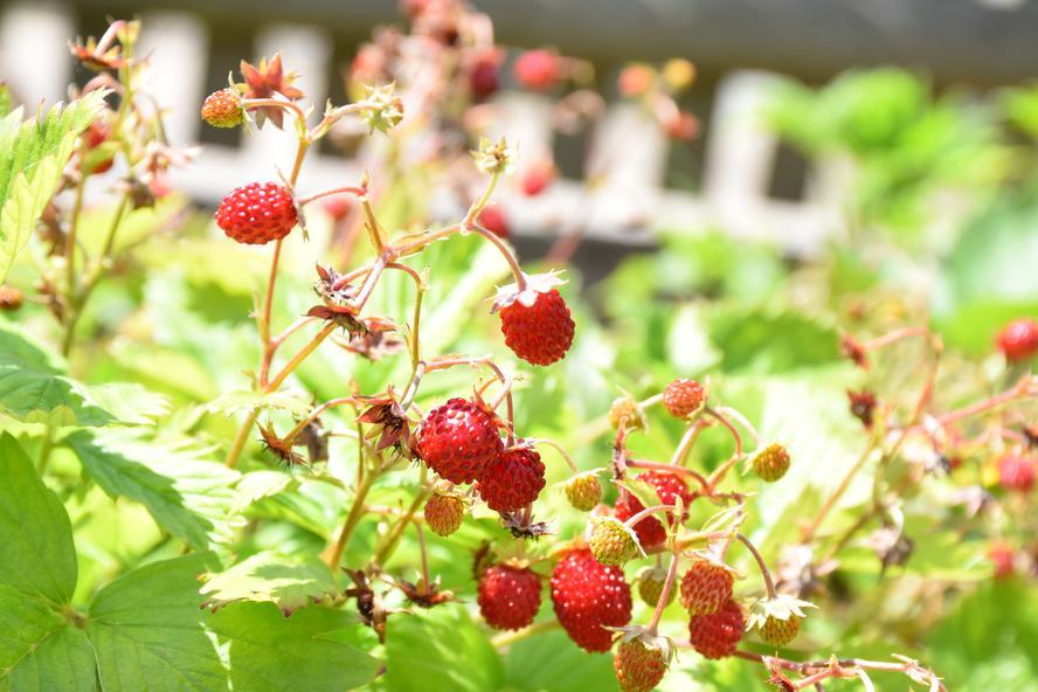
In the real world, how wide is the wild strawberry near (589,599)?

1.1 cm

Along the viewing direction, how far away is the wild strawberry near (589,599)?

26.2 cm

